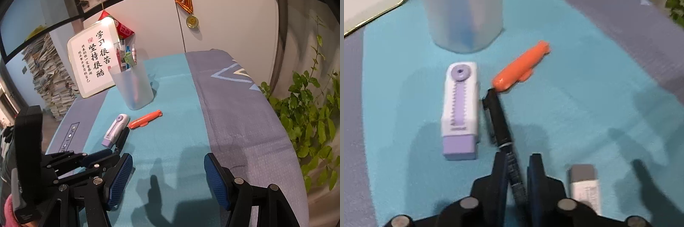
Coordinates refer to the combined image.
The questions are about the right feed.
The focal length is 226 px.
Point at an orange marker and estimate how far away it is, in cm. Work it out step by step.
Pixel: (522, 66)
Endpoints: (515, 59), (529, 76)
Size in pixels = sqrt((529 - 515)^2 + (76 - 59)^2) = 22 px
True size ≈ 1.8 cm
Depth = focal length * true size / size in pixels = 226 * 1.8 / 22 = 18.5 cm
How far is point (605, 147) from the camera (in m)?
0.146
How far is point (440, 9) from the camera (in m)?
0.164
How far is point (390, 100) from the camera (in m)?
0.164
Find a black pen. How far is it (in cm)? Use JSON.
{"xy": [500, 126], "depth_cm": 14.5}
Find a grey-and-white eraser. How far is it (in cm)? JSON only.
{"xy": [585, 187], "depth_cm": 11.7}
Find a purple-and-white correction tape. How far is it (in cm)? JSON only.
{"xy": [462, 110], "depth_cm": 14.3}
